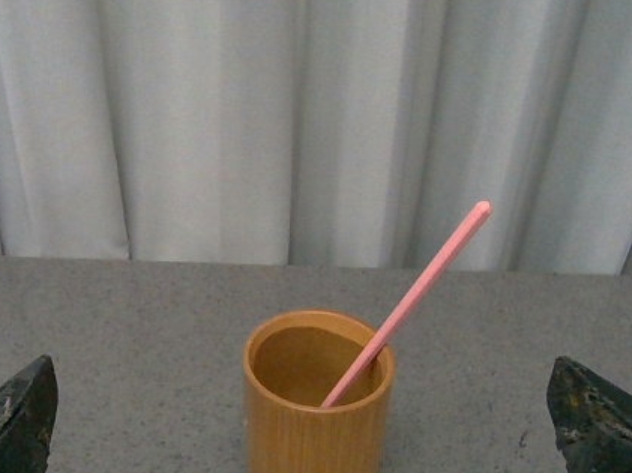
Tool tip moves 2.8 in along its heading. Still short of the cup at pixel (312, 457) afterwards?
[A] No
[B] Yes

[B] Yes

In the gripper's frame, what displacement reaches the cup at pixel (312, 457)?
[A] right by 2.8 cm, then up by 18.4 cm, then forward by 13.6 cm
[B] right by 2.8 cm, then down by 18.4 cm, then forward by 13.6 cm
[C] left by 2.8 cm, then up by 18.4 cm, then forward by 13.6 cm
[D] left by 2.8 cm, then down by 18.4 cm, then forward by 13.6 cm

[B] right by 2.8 cm, then down by 18.4 cm, then forward by 13.6 cm

